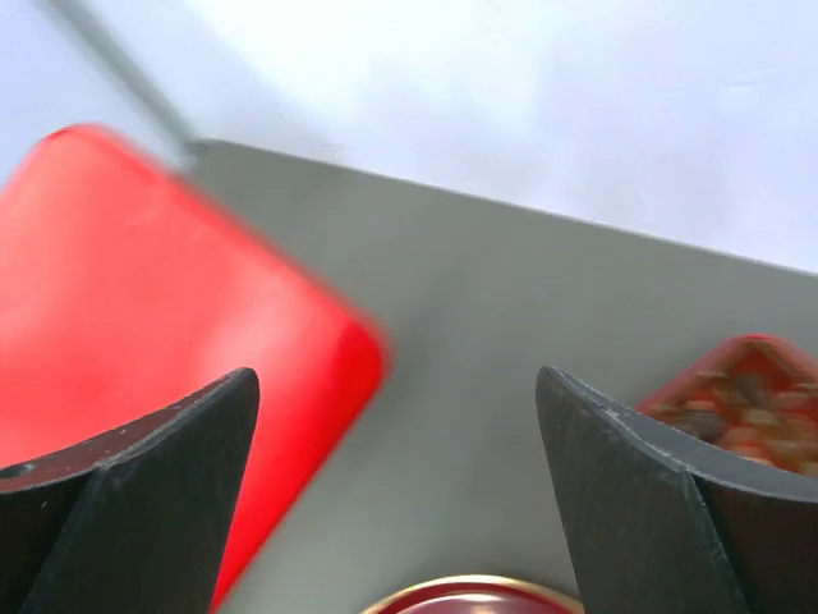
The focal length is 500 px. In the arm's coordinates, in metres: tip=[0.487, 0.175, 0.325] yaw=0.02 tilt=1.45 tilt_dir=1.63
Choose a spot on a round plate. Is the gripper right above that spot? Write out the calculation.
Round plate: pixel (458, 594)
Going straight down, the gripper lands at: (515, 537)
Gap right in the picture ≈ -0.046 m
Gap up in the picture ≈ -0.039 m
Picture right, in the arm's axes = (cos(yaw), sin(yaw)) = (cos(0.02), sin(0.02)) = (1.000, 0.020)
Picture up, in the arm's axes = (-sin(yaw), cos(yaw)) = (-0.020, 1.000)
Move = gap right × picture right + gap up × picture up = -0.046 × (1.000, 0.020) + (-0.039) × (-0.020, 1.000) = (-0.045, -0.040) m
Goal = tip + move = (0.487, 0.175) + (-0.045, -0.040) = (0.442, 0.135) m
Distance to move = √((-0.045)² + (-0.040)²) = 0.060 m
Lined up (within 0.02 m)? 0.060 ≥ 0.02, so no
